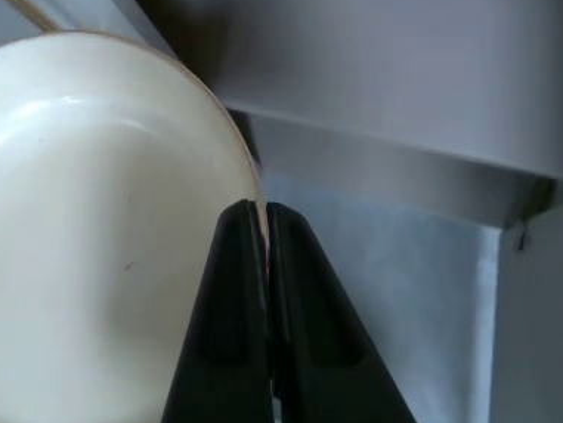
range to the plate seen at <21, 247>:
16.5 cm
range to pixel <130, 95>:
16.2 cm
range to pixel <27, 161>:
16.9 cm
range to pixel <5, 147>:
16.9 cm
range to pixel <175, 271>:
15.6 cm
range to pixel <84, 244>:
16.3 cm
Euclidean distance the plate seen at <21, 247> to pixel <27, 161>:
3.2 cm
